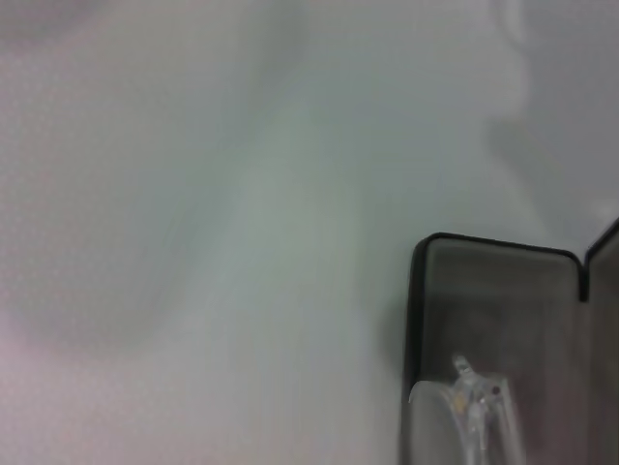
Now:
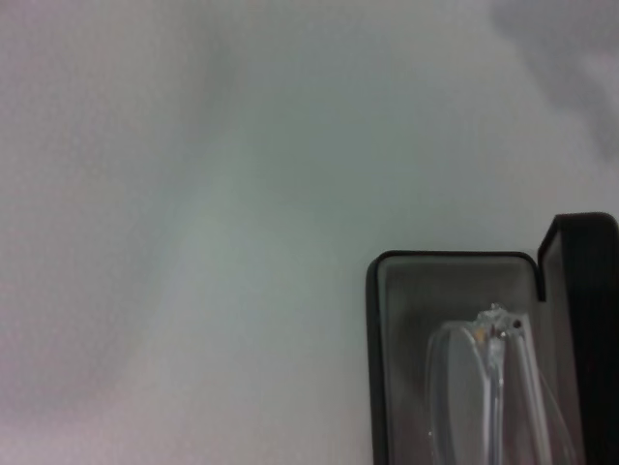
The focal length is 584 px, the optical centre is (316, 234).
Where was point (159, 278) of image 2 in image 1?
[245, 194]
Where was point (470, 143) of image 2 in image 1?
[575, 111]
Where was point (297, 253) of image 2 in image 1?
[381, 193]
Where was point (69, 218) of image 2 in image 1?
[168, 120]
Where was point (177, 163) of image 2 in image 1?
[278, 82]
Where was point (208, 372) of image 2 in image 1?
[279, 293]
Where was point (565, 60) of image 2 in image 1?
out of view
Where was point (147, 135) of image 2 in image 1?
[253, 48]
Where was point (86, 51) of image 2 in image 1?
out of view
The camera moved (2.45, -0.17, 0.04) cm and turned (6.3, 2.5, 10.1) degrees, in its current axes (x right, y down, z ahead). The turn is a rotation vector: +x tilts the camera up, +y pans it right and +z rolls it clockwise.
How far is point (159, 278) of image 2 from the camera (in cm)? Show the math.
In image 1: (245, 194)
Lens distortion: small
Without the rotation = (245, 194) rotated by (-6.3, -2.5, -10.1) degrees = (219, 273)
Shift in x = 219 - 159 = 60 px
Pixels from centre = 219 - 316 = -97 px
Depth = (focal length × move right - pixels from centre × move ahead) / shift = (584 × 2.45 - (-97) × 0.04) / 60 = (1430.8 - (-3.88)) / 60 = 1434.68 / 60 = 23.9 cm
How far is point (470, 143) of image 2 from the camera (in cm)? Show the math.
In image 1: (575, 111)
Lens distortion: small
Without the rotation = (575, 111) rotated by (-6.3, -2.5, -10.1) degrees = (521, 139)
Shift in x = 521 - 470 = 51 px
Pixels from centre = 521 - 316 = 205 px
Depth = (focal length × move right - pixels from centre × move ahead) / shift = (584 × 2.45 - 205 × 0.04) / 51 = (1430.8 - 8.2) / 51 = 1422.6 / 51 = 27.9 cm
